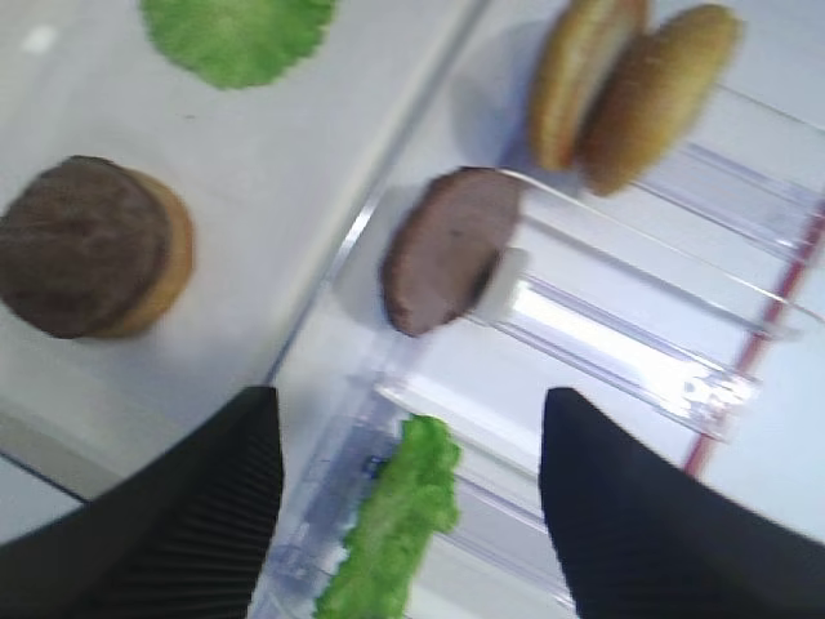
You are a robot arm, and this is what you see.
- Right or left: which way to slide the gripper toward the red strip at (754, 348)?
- right
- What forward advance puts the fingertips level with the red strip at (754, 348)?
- about 20.2 centimeters
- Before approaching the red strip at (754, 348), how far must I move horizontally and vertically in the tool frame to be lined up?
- right by 18.5 centimeters, down by 8.8 centimeters
